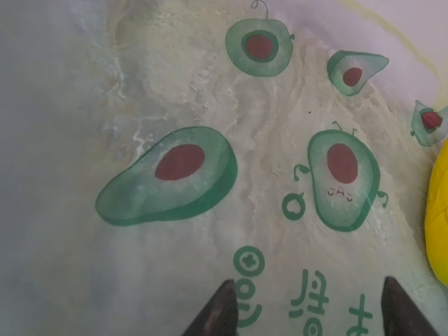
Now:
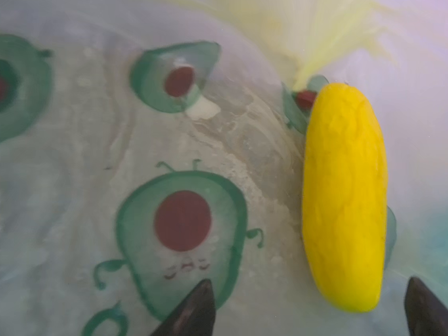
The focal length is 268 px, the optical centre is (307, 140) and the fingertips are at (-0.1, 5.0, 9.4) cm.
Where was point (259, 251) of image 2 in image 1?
[383, 209]
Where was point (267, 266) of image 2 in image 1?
[387, 221]
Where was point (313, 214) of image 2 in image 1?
[434, 202]
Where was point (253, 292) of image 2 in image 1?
[377, 233]
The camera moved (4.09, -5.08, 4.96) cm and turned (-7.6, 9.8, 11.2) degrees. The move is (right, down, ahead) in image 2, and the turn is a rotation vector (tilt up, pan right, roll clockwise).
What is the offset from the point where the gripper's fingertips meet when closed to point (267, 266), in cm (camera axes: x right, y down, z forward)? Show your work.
Same point in image 1: (387, 221)
Lens distortion: small
Corrected for the turn = (387, 221) rotated by (7.6, -9.8, -11.2) degrees = (348, 170)
Parallax in y = 170 - 266 = -96 px
Pixels from centre = 170 - 140 = 30 px
Depth = (focal length * move down - pixels from centre * move ahead) / parallax = (268 * (-5.08) - 30 * 4.96) / (-96) = (-1361.44 - 148.8) / (-96) = -1510.24 / (-96) = 15.7 cm
Right of the camera ~ -2.4 cm
Down from the camera ~ 6.9 cm
Offset = (right, down, depth) - fingertips = (-2.4, 6.9, 15.7) - (-0.1, 5.0, 9.4) = (-2.3, 1.9, 6.3) cm
Is that point where the fingertips would close? no
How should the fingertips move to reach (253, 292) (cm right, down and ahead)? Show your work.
Same point in image 1: (377, 233)
Lens distortion: small
Corrected for the turn = (377, 233) rotated by (7.6, -9.8, -11.2) degrees = (341, 183)
Parallax in y = 183 - 292 = -109 px
Pixels from centre = 183 - 140 = 43 px
Depth = (focal length * move down - pixels from centre * move ahead) / parallax = (268 * (-5.08) - 43 * 4.96) / (-109) = (-1361.44 - 213.28) / (-109) = -1574.72 / (-109) = 14.4 cm
Right of the camera ~ -2.9 cm
Down from the camera ~ 7.7 cm
Offset = (right, down, depth) - fingertips = (-2.9, 7.7, 14.4) - (-0.1, 5.0, 9.4) = (-2.8, 2.7, 5.0) cm
Is that point where the fingertips would close? no
